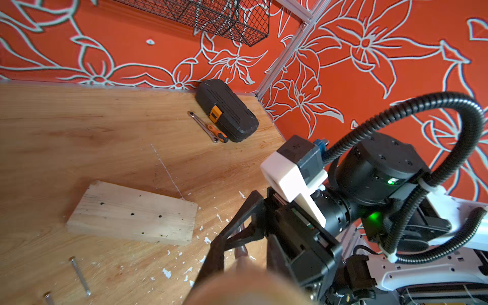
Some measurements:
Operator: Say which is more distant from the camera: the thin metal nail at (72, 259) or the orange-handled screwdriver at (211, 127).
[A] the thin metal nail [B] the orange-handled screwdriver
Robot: [B] the orange-handled screwdriver
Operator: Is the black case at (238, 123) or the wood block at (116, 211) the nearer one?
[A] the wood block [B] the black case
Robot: [A] the wood block
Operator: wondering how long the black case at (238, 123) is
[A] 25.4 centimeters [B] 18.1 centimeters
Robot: [A] 25.4 centimeters
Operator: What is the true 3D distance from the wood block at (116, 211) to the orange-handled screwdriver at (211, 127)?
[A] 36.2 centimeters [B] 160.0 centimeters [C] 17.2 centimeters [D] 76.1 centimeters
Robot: [A] 36.2 centimeters
